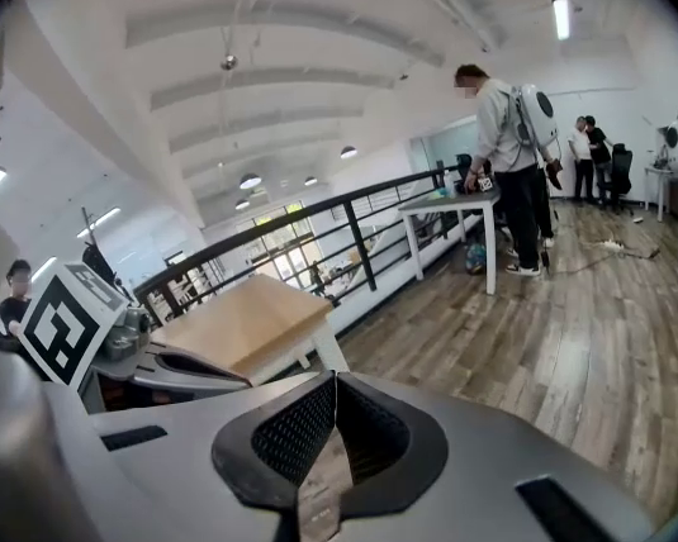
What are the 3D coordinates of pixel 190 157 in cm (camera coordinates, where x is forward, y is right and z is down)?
(337.1, -339.3, -264.0)

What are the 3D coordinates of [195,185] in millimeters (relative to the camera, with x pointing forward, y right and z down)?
(4435, -4059, -2468)

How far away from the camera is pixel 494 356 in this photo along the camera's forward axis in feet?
2.716

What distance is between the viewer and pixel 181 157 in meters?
3.191

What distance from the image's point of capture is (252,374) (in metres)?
0.364

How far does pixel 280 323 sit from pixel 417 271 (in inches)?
67.16

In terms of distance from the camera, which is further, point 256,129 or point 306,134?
point 306,134

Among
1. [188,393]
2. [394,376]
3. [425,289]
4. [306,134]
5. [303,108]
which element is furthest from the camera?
[306,134]

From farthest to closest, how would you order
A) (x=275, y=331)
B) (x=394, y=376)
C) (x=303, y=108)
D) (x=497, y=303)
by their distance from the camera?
(x=303, y=108) → (x=497, y=303) → (x=394, y=376) → (x=275, y=331)

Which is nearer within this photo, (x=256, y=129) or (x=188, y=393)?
(x=188, y=393)

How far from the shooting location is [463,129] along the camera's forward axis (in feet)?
12.598

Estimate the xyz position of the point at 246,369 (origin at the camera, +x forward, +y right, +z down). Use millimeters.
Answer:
(351, -196, 206)

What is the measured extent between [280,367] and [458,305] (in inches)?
55.08

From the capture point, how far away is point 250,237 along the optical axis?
1.144 metres

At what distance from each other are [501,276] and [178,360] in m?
2.051

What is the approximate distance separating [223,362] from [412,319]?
1329 mm

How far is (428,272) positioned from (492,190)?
3.394ft

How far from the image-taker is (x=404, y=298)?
1.687 m

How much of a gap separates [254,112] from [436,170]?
3807 millimetres

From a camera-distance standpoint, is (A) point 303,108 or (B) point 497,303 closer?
(B) point 497,303

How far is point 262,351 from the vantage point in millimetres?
371

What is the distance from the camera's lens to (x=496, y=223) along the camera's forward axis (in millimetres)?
2207

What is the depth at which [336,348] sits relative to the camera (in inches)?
19.44
